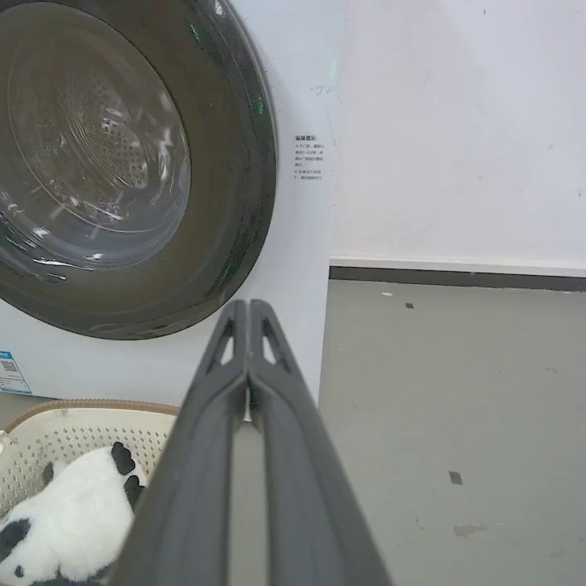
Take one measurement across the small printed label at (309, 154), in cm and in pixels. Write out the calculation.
Actual size ≈ 4.5 cm
Endpoints: (309, 135), (309, 180)
Apparent size = 180 - 135 = 45 px
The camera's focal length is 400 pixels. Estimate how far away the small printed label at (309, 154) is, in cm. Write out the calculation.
Distance from the camera = focal length * actual size / apparent size = 400 * 4.5 / 45 = 40.0 cm
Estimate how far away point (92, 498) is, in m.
0.485
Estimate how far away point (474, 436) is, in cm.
67.1
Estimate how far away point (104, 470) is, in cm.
52.0
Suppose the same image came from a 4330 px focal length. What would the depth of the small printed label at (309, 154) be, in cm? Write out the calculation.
Distance from the camera = focal length * actual size / apparent size = 4330 * 4.5 / 45 = 433.0 cm
